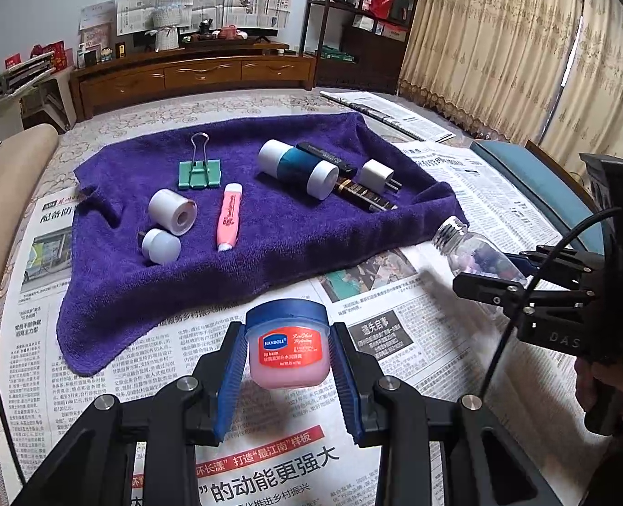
**Question:** Camera distance of pixel (314, 236)? Tell me briefly.
**Answer:** The camera is 188mm from pixel (314, 236).

**Question:** Which one is closer up, pixel (160, 321) or pixel (425, 273)? Tell me briefly.
**Answer:** Looks like pixel (160, 321).

**Question:** nearer the camera? pixel (506, 236) or pixel (450, 117)
Tell me briefly.
**Answer:** Pixel (506, 236) is closer to the camera.

**Question:** From the camera, how far is pixel (352, 452)? Tell me briefly.
**Answer:** Approximately 129mm.

**Question:** Camera distance of pixel (193, 217)? Tell me briefly.
**Answer:** Roughly 214mm from the viewpoint.

**Question:** How far from pixel (193, 217) is pixel (160, 321)? Tell me briefly.
**Answer:** About 91mm, straight-line.

